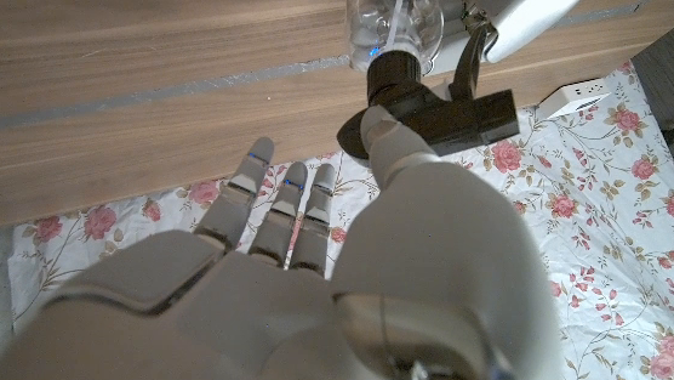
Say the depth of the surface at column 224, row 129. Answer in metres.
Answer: 0.45m
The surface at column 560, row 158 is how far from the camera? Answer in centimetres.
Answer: 74cm
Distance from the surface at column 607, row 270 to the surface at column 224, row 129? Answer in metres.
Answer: 0.91m
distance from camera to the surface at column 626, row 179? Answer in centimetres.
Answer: 75cm
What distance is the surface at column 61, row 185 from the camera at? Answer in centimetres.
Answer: 44cm
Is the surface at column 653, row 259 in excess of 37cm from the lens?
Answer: yep
